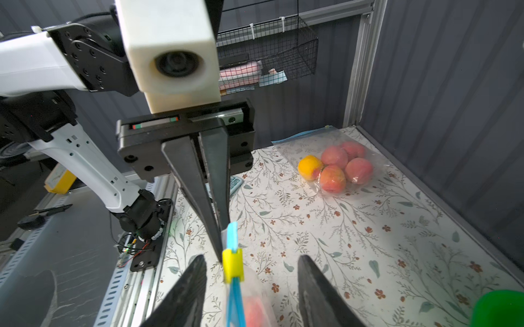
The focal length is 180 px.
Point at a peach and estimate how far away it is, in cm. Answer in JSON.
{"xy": [332, 175], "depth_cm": 49.0}
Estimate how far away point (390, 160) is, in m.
0.581
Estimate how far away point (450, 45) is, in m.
0.387
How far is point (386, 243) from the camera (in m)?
0.411
